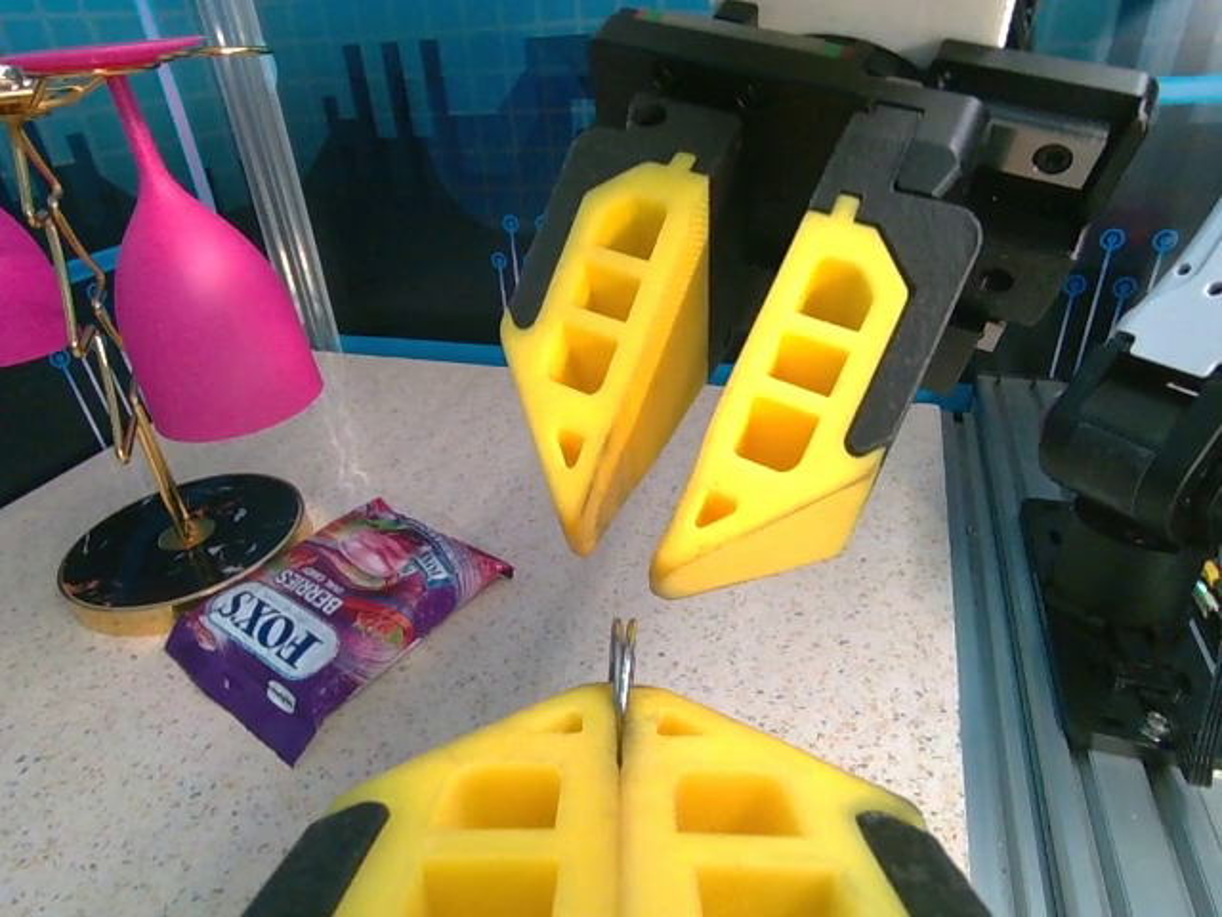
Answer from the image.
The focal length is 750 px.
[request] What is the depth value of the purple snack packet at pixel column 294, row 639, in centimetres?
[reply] 39.9
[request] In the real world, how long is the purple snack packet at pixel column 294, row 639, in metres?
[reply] 0.150
